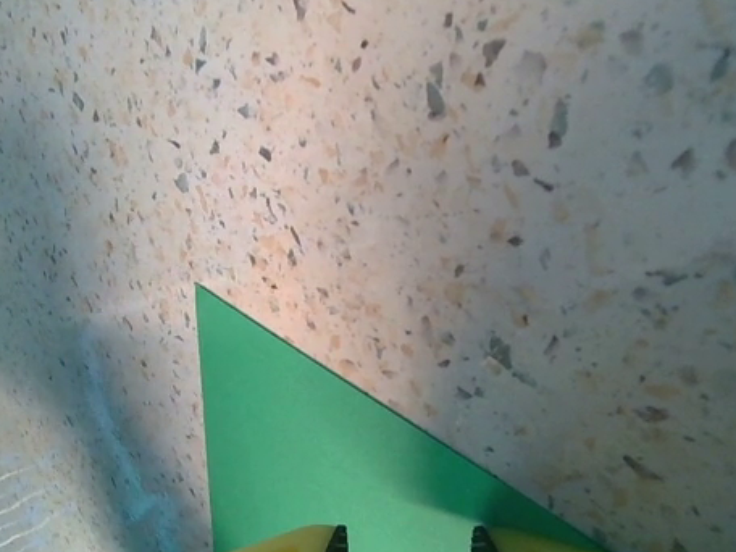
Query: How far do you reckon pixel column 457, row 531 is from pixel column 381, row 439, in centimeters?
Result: 1.8 centimeters
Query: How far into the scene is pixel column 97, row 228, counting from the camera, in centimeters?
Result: 15.5 centimeters
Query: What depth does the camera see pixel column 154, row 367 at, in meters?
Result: 0.156 meters
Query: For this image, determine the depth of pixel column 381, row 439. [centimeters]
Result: 10.0 centimeters
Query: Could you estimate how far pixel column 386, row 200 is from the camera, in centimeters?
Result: 8.5 centimeters
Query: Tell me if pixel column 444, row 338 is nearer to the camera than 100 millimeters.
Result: yep
